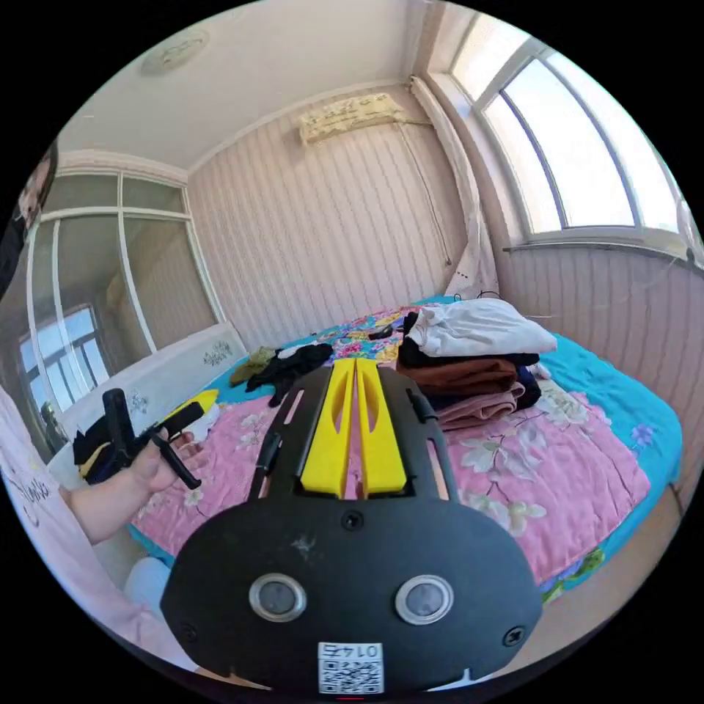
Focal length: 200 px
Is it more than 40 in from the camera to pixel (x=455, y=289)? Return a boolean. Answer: True
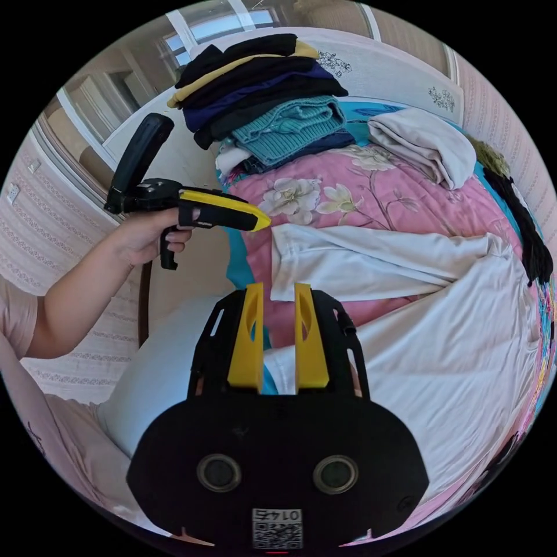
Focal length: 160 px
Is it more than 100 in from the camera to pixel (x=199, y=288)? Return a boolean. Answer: False
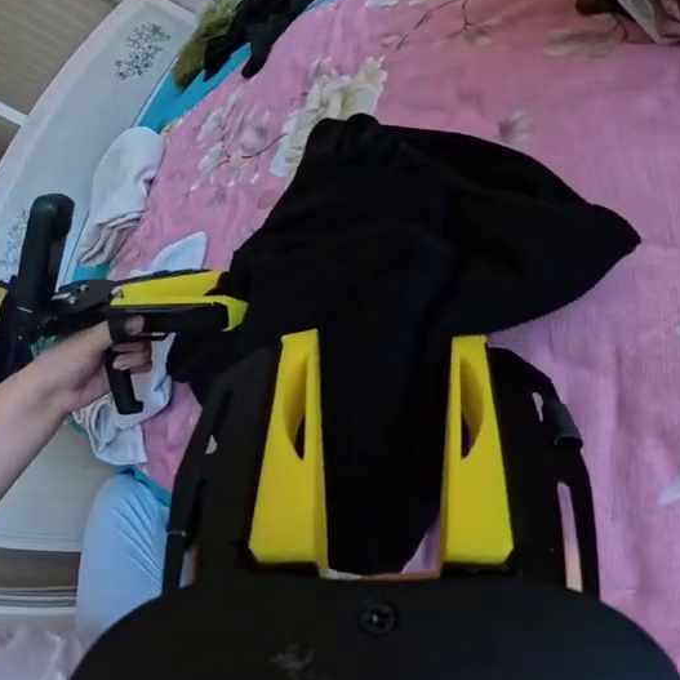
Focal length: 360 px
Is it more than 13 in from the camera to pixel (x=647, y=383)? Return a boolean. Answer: False
